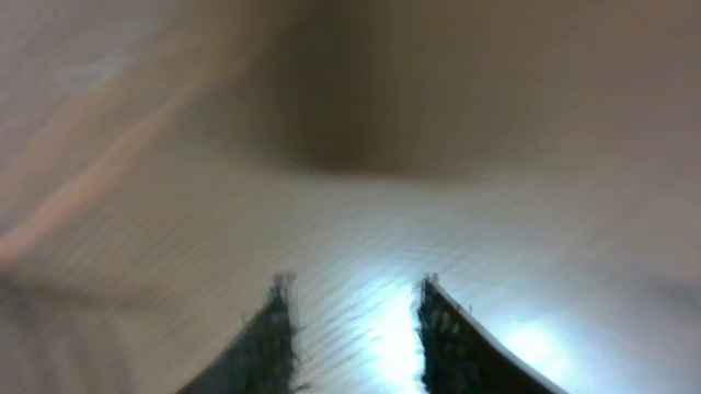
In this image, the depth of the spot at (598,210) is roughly 6 in.
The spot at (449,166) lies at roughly 6 in from the camera.
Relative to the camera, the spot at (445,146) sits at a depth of 6 in.
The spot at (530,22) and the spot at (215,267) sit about 7 in from each other.
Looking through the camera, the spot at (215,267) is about 7 in away.
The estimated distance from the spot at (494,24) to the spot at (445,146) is 2 in.
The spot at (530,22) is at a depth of 5 in.
